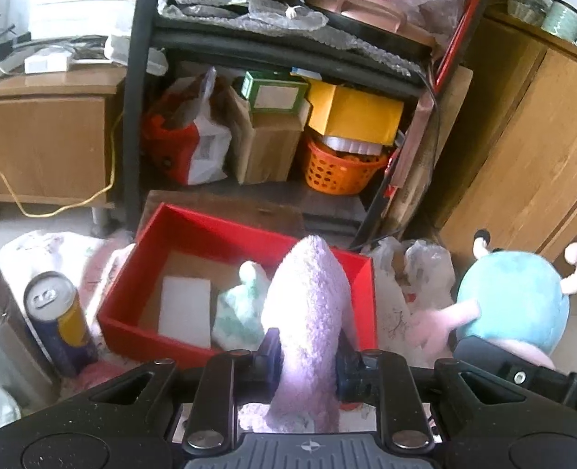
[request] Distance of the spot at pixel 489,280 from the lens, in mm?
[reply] Maybe 171 mm.
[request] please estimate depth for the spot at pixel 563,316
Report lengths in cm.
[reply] Roughly 14.7 cm.
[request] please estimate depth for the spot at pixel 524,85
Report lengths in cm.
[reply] About 62.1 cm.
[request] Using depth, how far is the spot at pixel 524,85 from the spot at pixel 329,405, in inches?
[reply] The distance is about 33.5 in.
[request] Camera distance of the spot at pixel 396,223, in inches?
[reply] 33.0 in from the camera.
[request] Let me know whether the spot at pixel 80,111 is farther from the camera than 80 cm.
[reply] No
